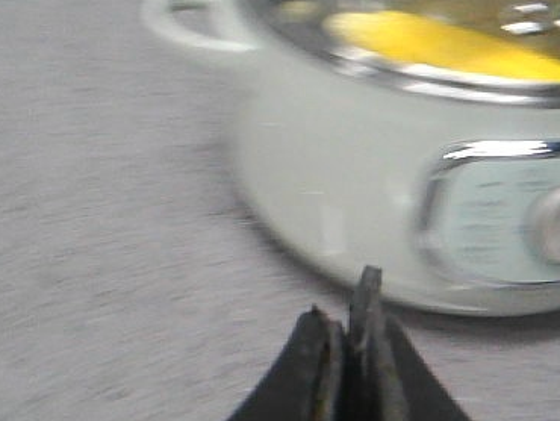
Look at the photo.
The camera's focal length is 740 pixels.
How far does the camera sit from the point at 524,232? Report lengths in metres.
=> 0.286m, roughly.
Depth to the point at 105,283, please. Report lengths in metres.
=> Around 0.380m.
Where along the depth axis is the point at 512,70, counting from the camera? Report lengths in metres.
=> Depth: 0.364m.
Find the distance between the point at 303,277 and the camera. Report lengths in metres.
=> That's 0.380m.
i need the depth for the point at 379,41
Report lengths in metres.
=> 0.400m from the camera.
